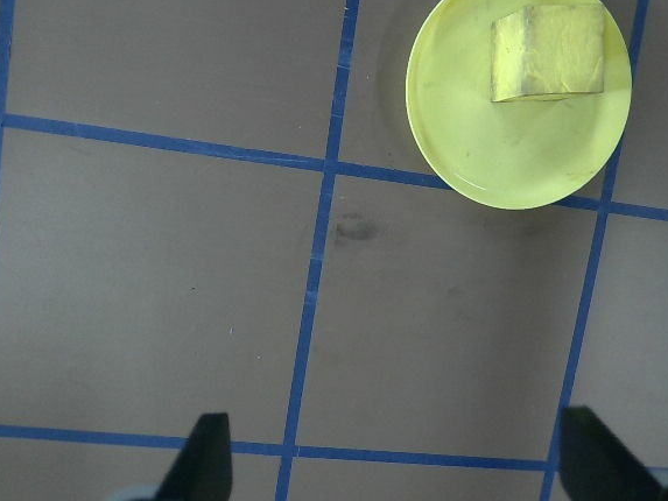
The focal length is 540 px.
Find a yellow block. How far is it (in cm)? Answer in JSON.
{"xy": [547, 51], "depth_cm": 37.1}
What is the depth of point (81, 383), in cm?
41.9
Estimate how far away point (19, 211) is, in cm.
39.6
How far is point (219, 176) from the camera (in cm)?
41.2
